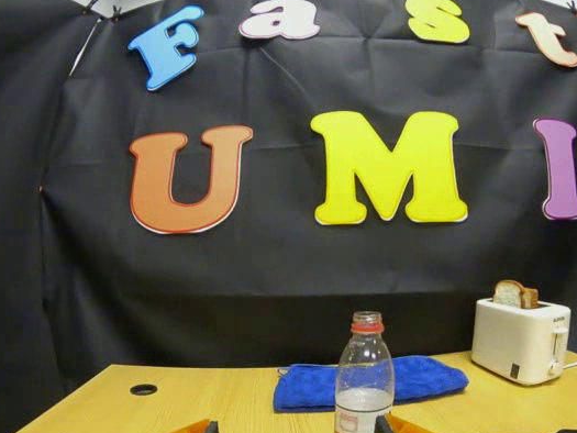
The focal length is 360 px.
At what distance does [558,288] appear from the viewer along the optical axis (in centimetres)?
65.3

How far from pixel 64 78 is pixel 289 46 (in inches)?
23.85

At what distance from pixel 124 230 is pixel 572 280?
105.5cm

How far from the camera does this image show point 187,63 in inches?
31.85

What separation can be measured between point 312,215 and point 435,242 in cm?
26.6

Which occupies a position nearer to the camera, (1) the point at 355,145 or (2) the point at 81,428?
(2) the point at 81,428

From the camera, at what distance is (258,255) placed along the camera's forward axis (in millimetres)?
682

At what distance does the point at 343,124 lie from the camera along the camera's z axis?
2.439 ft

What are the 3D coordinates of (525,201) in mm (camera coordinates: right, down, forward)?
(542, -65, 674)

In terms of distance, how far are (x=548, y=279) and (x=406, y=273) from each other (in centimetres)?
39.0

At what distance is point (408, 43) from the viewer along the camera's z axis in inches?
30.84

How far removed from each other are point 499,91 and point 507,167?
0.811ft

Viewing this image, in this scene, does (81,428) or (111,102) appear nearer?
(81,428)

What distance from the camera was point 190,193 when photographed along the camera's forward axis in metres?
0.716

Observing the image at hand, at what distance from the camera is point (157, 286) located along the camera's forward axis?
0.669 metres

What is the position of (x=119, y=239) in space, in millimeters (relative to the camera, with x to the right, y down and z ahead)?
(-360, 41, 682)

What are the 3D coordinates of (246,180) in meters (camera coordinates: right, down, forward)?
(-0.086, -0.086, 0.720)

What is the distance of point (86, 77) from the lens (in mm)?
781

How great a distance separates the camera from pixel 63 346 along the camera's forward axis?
616mm

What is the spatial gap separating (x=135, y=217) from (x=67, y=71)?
22.07 inches

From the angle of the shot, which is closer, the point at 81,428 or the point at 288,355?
the point at 81,428
